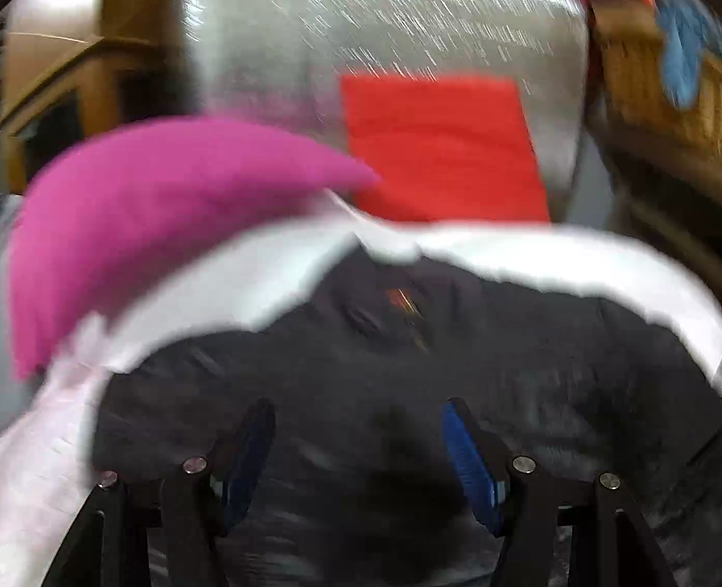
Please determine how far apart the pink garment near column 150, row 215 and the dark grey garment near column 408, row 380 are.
9.4 inches
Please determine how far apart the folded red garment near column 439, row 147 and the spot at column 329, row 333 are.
17.5 inches
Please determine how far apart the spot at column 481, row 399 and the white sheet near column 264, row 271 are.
9.4 inches
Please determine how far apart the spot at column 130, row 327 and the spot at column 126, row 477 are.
8.0 inches
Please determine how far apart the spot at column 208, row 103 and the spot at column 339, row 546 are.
32.0 inches
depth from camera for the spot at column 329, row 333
9.5 inches
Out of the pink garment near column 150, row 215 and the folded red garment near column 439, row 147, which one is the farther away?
The folded red garment
